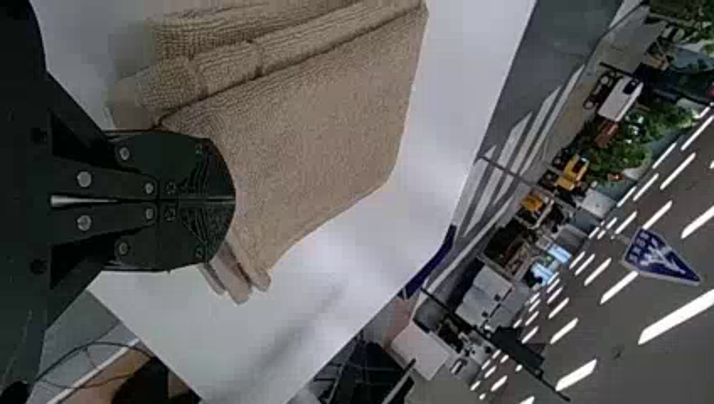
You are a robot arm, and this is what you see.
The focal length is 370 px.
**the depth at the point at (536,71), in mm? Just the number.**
3719

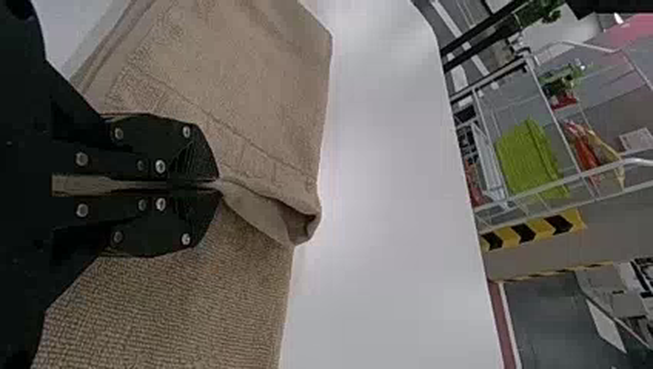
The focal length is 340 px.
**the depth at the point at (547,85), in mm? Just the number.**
1608

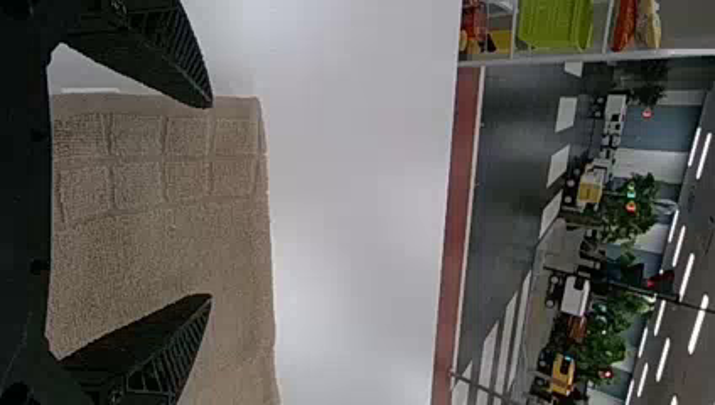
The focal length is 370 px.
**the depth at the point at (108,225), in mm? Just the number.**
209

